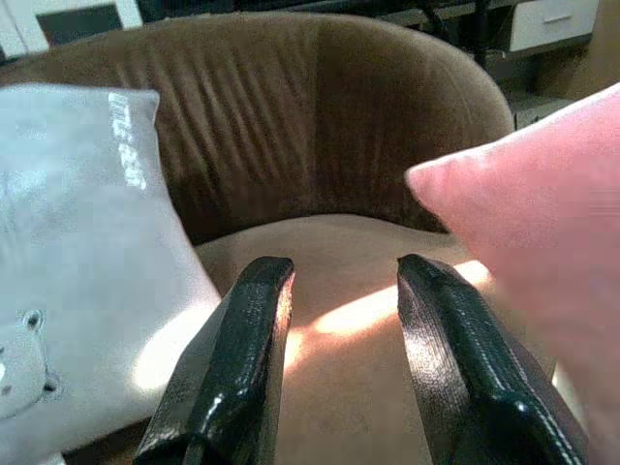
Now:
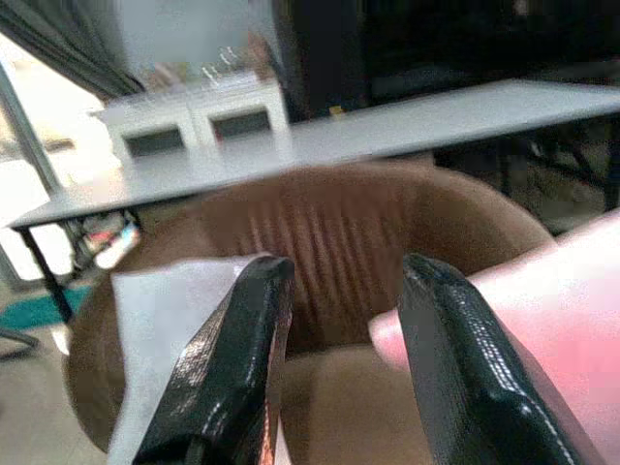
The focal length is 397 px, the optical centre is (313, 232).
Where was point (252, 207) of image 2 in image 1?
[117, 56]
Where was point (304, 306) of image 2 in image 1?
[202, 175]
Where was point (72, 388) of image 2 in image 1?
out of view
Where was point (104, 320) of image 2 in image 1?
out of view
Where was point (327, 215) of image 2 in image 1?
[218, 63]
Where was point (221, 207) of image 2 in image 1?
[71, 57]
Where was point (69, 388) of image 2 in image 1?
out of view
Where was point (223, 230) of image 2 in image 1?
[78, 83]
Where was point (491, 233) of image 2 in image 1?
[406, 50]
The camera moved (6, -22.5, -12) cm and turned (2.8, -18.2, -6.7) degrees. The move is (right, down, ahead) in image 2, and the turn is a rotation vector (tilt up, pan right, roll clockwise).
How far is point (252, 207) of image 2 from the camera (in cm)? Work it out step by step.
Same point in image 1: (117, 56)
Lens distortion: small
Without the rotation = (117, 56) rotated by (-2.8, 18.2, 6.7) degrees = (276, 81)
Parallax in y = 81 − 207 = -126 px
Pixels from centre = 81 − 232 = -151 px
Depth = (focal length × move down − pixels from centre × move ahead) ÷ parallax = (397 × (-22.5) − (-151) × (-12)) ÷ (-126) = (-8932.5 − 1812) ÷ (-126) = -10744.5 ÷ (-126) = 85.3 cm
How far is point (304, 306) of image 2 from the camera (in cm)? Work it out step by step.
Same point in image 1: (202, 175)
Lens distortion: small
Without the rotation = (202, 175) rotated by (-2.8, 18.2, 6.7) degrees = (337, 192)
Parallax in y = 192 − 306 = -114 px
Pixels from centre = 192 − 232 = -40 px
Depth = (focal length × move down − pixels from centre × move ahead) ÷ parallax = (397 × (-22.5) − (-40) × (-12)) ÷ (-114) = (-8932.5 − 480) ÷ (-114) = -9412.5 ÷ (-114) = 82.6 cm
